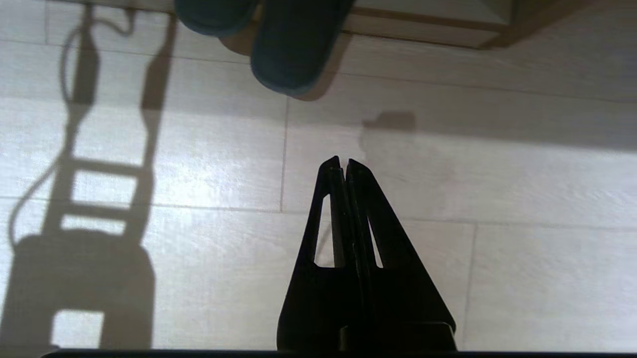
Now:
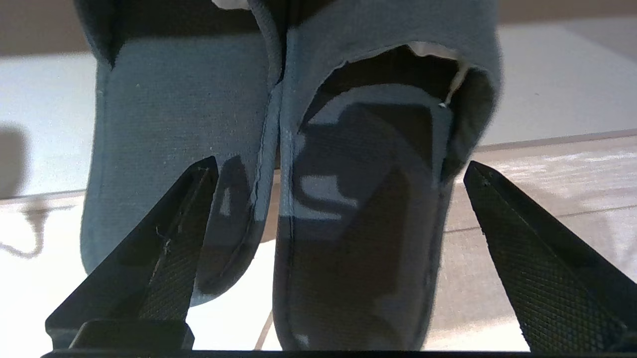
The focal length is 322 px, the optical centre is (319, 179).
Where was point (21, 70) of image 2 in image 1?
out of view
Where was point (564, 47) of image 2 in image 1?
out of view
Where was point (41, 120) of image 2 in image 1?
out of view
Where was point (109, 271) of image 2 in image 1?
on the gripper
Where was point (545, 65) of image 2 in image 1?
out of view
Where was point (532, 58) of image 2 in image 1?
out of view
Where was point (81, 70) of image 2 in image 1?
out of view
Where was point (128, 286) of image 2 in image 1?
on the gripper
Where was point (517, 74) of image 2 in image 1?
out of view
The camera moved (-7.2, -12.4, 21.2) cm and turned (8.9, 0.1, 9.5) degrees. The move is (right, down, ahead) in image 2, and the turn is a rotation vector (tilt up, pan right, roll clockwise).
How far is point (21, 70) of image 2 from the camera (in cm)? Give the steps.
Match in image 1: out of view, so can't triangulate
Estimated depth ≈ 15.5 cm
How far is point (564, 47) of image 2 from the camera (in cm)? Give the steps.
Match in image 1: out of view, so can't triangulate
Estimated depth ≈ 19.1 cm
